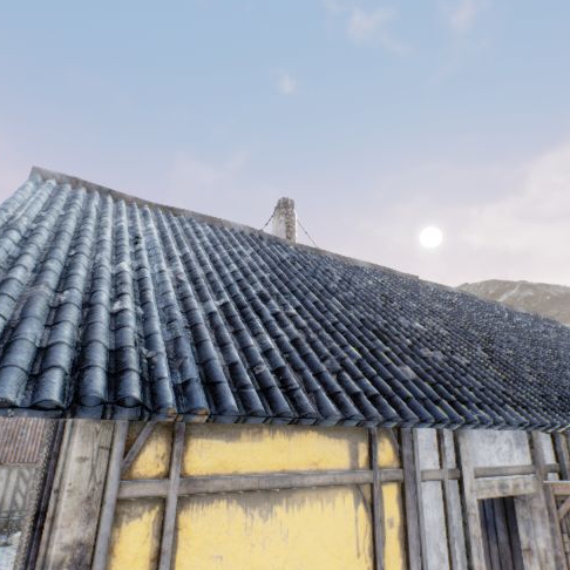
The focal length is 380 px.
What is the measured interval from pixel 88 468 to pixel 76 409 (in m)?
0.70

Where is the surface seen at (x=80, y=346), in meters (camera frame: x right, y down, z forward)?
(-1.23, 0.37, 2.22)

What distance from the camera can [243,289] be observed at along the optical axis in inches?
162

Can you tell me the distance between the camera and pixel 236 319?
3255mm

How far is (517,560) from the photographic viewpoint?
5.17 m

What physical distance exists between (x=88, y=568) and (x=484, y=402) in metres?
3.48

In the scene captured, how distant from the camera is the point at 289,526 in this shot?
2862 mm

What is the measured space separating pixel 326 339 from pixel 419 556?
1998 millimetres

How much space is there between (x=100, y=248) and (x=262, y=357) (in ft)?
6.50

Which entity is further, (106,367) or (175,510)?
(175,510)

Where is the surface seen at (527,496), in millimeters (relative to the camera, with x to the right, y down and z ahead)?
(2821, 2474, 4594)

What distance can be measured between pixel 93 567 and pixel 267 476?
3.94ft

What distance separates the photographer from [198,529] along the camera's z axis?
253 centimetres

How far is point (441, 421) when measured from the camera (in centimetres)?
308

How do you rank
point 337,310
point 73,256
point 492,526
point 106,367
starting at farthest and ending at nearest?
point 492,526 → point 337,310 → point 73,256 → point 106,367

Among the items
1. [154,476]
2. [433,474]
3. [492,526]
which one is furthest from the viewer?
[492,526]

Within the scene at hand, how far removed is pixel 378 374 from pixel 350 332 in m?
0.64

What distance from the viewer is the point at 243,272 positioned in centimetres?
466

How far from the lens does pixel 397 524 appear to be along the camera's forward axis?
338cm

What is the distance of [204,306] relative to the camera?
3349mm

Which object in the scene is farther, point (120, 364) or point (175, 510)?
point (175, 510)

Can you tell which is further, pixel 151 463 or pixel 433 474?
pixel 433 474

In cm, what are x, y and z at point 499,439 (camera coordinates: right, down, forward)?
(241, 175, 442)
